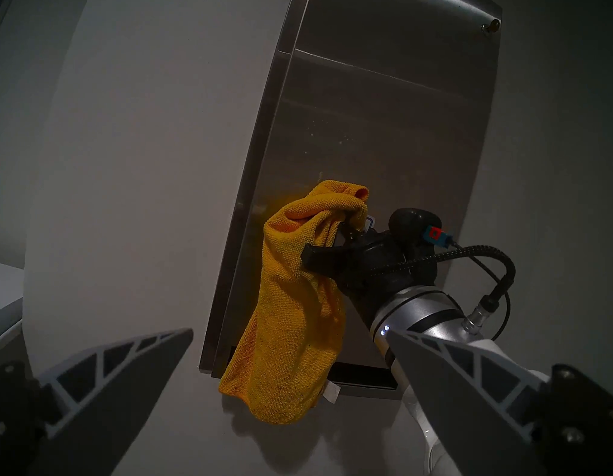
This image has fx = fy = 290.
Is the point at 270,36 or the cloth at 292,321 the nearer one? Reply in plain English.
In the comparison between the point at 270,36 and the cloth at 292,321, the closer to the camera is the cloth at 292,321.

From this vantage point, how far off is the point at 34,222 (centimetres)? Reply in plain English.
In camera coordinates, the point at 34,222 has a depth of 34.0 cm.

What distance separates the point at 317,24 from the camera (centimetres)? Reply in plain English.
As far as I can tell, the point at 317,24 is 34.4 cm from the camera.

